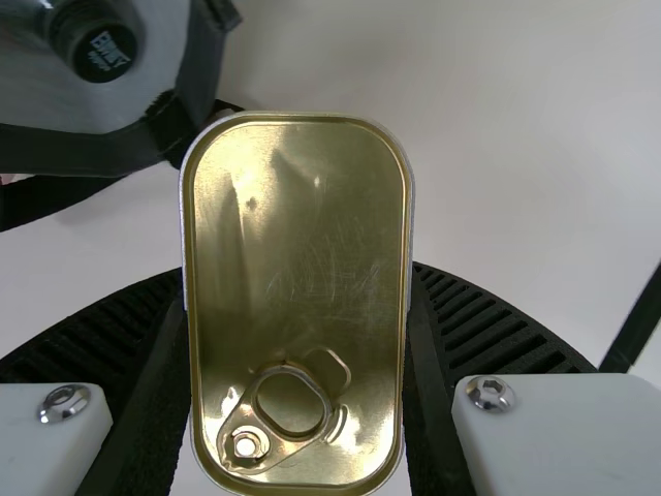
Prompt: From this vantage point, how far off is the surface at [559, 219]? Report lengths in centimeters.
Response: 25.7

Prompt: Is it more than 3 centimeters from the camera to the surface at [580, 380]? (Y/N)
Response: Y

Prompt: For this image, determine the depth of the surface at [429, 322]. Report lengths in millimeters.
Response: 89

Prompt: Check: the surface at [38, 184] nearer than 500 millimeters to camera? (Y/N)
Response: Y

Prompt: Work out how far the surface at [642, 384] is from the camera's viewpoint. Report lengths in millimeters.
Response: 63

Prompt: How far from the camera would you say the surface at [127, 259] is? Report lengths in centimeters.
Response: 25.0

